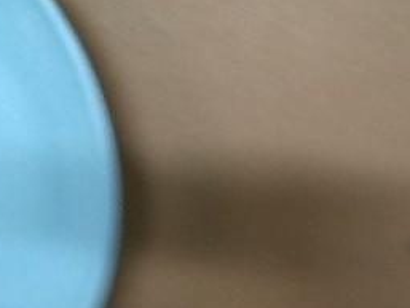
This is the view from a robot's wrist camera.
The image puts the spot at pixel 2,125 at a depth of 20 cm.
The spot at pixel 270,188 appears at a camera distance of 21 cm.
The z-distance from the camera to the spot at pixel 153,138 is 21 cm.
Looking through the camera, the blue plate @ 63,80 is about 19 cm away.
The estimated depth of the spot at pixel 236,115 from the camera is 21 cm.
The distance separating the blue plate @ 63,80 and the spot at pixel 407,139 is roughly 11 cm.
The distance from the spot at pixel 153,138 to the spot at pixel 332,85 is 6 cm.
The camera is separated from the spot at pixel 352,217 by 21 cm.
